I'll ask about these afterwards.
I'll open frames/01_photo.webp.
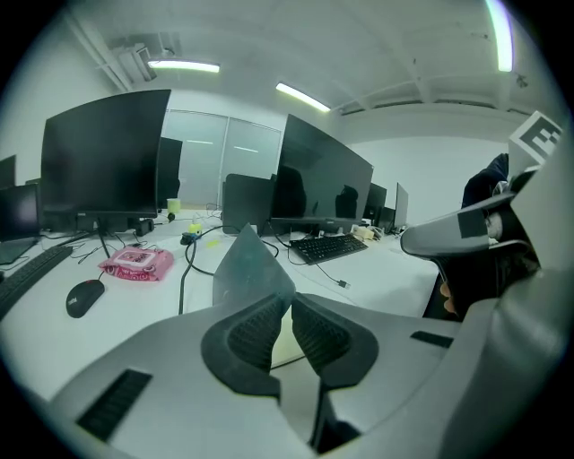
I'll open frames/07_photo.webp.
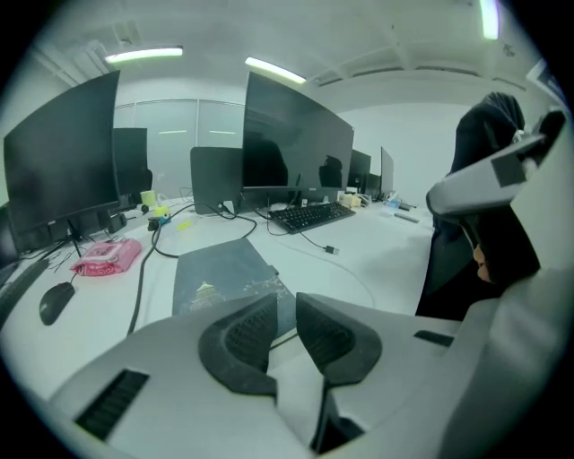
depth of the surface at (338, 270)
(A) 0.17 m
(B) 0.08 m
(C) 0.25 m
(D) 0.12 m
(C)

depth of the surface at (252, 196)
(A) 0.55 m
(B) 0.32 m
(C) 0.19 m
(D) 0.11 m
(A)

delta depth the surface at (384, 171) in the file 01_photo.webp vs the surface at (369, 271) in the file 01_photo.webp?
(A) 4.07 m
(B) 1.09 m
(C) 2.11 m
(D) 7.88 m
(C)

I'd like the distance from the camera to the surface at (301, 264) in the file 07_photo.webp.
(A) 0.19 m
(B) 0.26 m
(B)

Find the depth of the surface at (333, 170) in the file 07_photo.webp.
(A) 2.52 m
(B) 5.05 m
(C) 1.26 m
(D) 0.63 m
(D)

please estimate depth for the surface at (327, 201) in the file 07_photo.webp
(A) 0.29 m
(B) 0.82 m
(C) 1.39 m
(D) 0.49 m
(B)

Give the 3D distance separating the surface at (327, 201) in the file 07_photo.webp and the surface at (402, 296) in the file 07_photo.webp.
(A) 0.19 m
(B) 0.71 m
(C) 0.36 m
(B)

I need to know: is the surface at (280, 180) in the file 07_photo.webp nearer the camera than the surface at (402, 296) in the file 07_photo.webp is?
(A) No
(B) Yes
(A)

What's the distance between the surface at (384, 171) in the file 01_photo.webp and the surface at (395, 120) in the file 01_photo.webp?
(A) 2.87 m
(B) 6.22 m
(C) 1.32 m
(C)

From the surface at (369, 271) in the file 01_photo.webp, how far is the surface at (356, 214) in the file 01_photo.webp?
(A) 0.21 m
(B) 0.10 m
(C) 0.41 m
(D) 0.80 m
(C)

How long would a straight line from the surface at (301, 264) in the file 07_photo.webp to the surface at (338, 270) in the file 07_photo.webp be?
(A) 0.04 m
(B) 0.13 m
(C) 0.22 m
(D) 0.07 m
(D)

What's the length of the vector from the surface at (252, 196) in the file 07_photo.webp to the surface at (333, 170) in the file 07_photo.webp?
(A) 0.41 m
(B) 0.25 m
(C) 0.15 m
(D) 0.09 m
(A)

